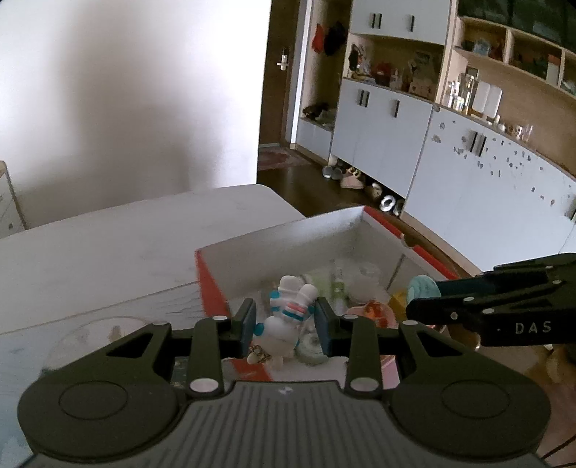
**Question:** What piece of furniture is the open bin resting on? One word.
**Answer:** Table

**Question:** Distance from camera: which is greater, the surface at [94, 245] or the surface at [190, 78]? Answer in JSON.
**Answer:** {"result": "surface at [190, 78]"}

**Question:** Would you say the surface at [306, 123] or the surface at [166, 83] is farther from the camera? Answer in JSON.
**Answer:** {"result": "surface at [306, 123]"}

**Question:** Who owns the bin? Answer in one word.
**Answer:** Unknown

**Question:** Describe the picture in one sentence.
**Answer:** A black gripper is in front of an open red and white bin of assorted items on a white table, with white cabinets and shelves in the background.

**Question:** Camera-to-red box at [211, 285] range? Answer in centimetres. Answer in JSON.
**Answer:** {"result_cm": 28.4}

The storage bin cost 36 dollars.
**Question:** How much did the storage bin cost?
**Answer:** 36 dollars

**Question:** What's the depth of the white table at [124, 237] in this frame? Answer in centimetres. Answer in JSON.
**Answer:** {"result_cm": 46.6}

